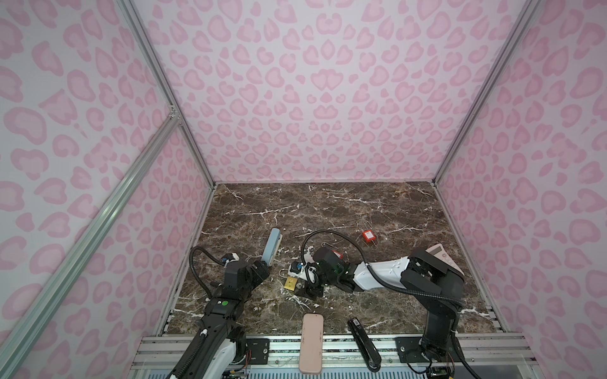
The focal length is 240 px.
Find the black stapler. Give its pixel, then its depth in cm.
(372, 357), 69.0 cm
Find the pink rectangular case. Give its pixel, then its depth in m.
(311, 351), 0.724 m
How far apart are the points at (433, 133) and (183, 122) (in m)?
1.07
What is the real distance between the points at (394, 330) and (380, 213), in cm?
49.0
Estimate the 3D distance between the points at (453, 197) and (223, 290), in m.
1.09
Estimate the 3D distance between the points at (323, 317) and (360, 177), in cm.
72.7
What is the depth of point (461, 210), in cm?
109.6
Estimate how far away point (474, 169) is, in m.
1.01
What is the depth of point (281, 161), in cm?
116.9
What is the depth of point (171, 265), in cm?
93.8
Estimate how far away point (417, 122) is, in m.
1.01
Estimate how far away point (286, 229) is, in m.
1.05
